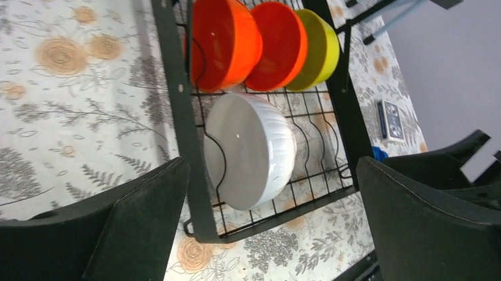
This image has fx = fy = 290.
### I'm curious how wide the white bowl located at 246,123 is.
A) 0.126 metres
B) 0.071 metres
B

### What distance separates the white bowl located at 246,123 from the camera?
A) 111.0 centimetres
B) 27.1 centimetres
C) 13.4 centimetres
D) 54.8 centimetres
B

